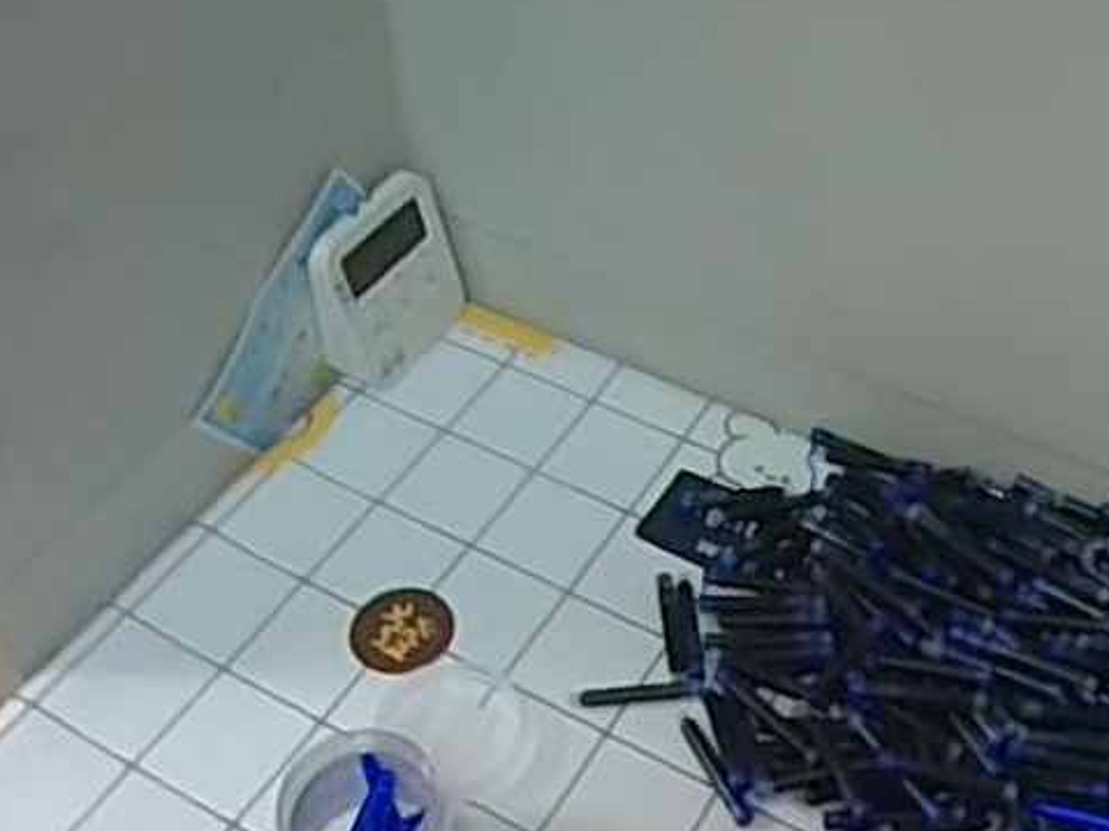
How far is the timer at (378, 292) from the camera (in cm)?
65.2
